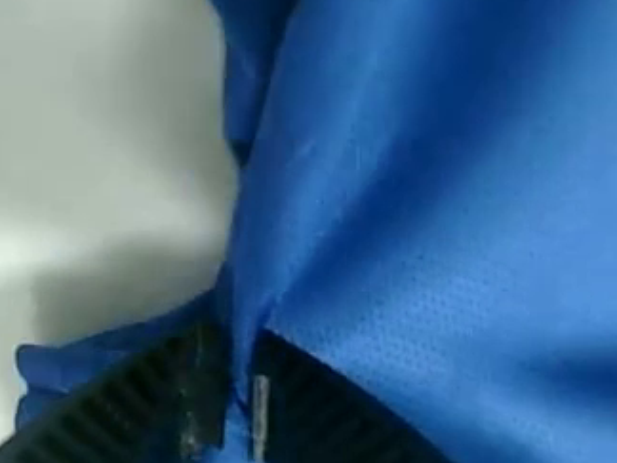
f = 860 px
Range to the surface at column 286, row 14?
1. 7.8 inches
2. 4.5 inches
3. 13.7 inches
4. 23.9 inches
2
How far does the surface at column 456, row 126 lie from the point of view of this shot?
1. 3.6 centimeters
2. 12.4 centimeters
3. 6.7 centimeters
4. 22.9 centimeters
2
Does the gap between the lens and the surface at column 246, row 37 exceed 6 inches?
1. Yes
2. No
2
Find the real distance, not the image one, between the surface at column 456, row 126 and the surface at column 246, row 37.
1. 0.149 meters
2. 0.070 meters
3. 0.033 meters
3
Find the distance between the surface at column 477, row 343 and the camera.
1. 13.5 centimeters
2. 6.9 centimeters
1
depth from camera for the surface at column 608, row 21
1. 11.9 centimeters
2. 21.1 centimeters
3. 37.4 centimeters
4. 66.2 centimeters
1
